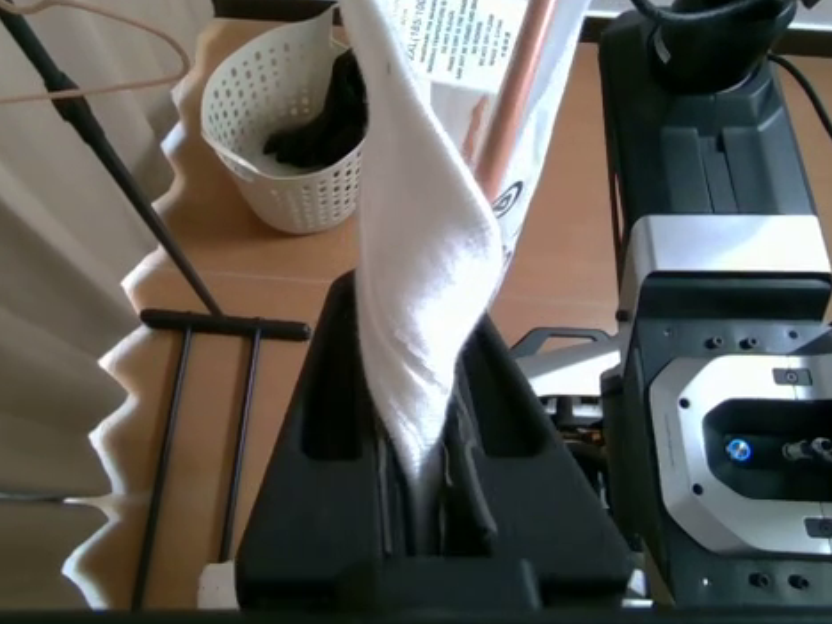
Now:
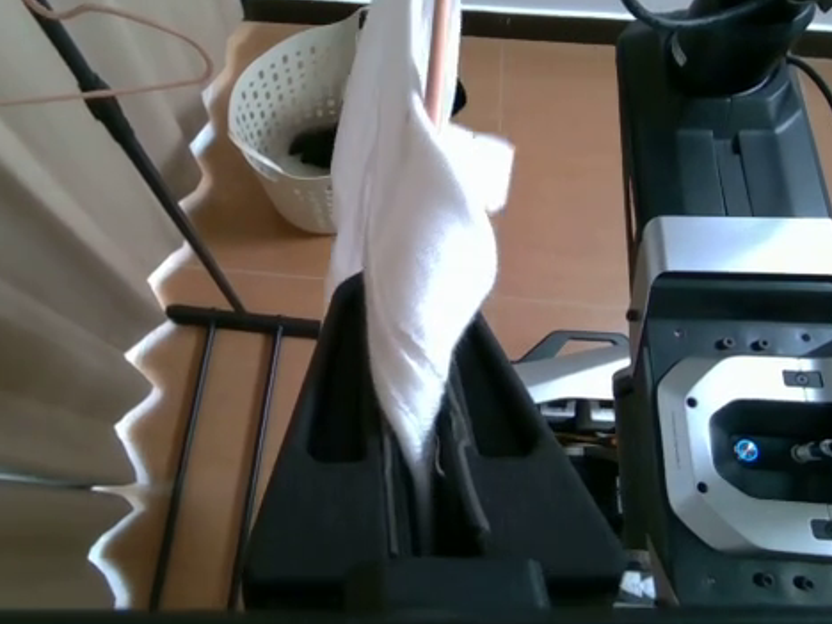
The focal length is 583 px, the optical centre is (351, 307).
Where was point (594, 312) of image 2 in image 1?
[574, 308]
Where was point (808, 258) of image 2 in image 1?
[792, 255]
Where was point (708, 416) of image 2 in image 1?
[701, 417]
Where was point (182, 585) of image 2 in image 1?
[163, 595]
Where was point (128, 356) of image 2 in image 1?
[102, 363]
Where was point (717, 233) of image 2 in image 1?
[704, 232]
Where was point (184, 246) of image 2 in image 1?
[157, 248]
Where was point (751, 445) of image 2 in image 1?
[743, 444]
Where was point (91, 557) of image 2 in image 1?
[65, 571]
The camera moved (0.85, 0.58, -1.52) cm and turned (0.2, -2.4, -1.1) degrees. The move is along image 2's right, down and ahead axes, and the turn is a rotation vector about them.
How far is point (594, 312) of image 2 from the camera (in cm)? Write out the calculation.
In image 1: (574, 308)
Lens distortion: small
Corrected for the turn = (574, 308) rotated by (-0.2, 2.4, 1.1) degrees = (602, 315)
Parallax in x = 602 − 594 = 8 px, too small to triangulate
Estimated depth ≈ 135.7 cm
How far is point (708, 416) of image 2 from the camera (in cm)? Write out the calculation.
In image 1: (701, 417)
Lens distortion: small
Corrected for the turn = (701, 417) rotated by (-0.2, 2.4, 1.1) degrees = (733, 429)
Parallax in x = 733 − 708 = 25 px
Pixels from centre = 733 − 351 = 382 px
Depth = (focal length × move right − pixels from centre × move ahead) / parallax = (583 × 0.85 − 382 × (-1.52)) / 25 = (495.55 − (-580.64)) / 25 = 1076.19 / 25 = 43.0 cm
